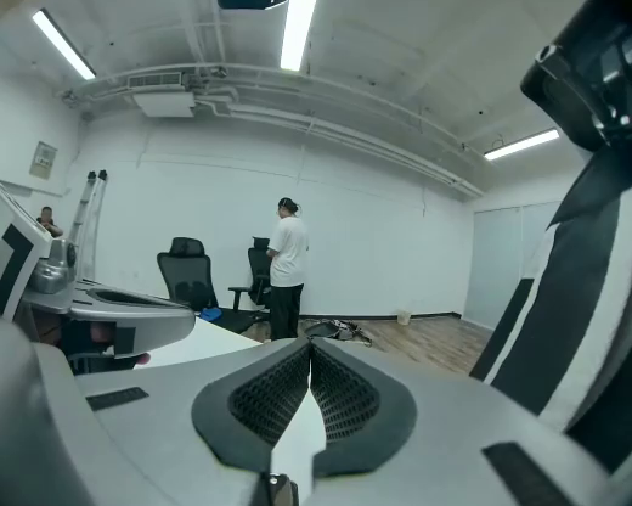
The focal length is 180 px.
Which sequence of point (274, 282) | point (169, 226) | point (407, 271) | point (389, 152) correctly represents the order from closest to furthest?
point (274, 282), point (169, 226), point (389, 152), point (407, 271)

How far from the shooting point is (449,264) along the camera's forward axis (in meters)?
3.67

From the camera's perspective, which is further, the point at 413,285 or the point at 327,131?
the point at 413,285

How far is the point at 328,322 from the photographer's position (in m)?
2.48

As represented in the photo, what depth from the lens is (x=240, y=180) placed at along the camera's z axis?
2400 mm

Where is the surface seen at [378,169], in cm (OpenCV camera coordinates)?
(115.0, -151.5, 307.0)

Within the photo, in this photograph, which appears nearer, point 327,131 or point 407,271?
point 327,131

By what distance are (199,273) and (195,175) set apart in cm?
160.3

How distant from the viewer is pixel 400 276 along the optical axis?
3.27 meters

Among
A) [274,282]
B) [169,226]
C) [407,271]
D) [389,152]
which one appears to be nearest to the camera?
[274,282]

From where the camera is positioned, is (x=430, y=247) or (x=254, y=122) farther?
(x=430, y=247)

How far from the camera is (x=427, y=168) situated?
291.4cm

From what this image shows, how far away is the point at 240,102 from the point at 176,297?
8.272 ft

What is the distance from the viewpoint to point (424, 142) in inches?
118.87

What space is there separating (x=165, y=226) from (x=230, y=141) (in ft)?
5.12

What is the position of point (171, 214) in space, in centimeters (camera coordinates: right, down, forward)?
(-202.6, -52.8, 213.8)

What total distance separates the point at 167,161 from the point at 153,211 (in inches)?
30.26

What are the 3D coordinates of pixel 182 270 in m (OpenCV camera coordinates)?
(-1.151, 0.160, 1.373)

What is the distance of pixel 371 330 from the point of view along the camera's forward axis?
2.70 meters

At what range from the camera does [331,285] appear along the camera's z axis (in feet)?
9.47

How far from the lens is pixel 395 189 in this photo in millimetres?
3192

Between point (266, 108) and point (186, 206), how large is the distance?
1707 millimetres

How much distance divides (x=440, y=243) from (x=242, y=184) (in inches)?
158.40
